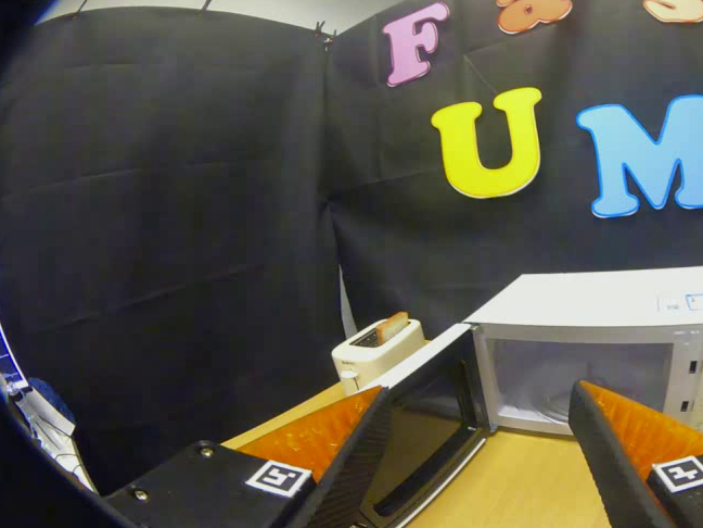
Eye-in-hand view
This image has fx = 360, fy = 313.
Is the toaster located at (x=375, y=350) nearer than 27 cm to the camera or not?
No
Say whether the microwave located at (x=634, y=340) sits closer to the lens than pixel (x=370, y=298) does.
Yes
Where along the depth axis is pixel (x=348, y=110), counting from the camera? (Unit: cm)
121.6
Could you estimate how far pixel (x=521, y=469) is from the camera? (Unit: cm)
40.0
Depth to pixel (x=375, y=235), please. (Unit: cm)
119.5
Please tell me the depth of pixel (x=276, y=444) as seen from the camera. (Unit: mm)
103
